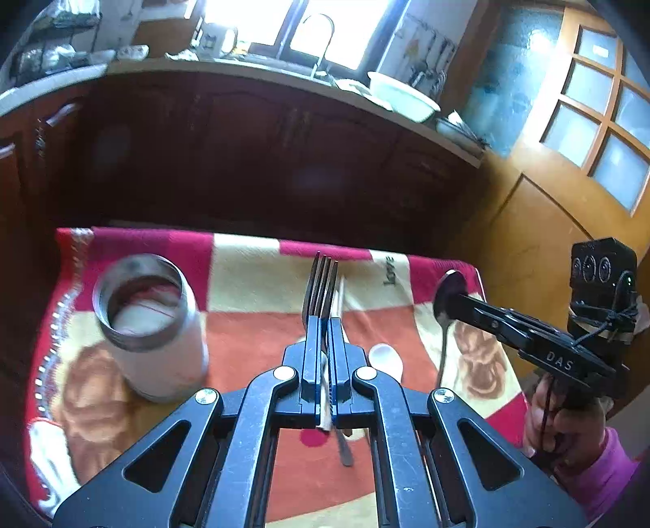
Question: the depth at the white spoon seen at [386, 360]?
Answer: About 337 mm.

Question: the depth at the cup seen at [148, 321]?
Answer: About 171 mm.

Question: the depth at the spot at pixel [246, 353]?
Answer: About 279 mm.

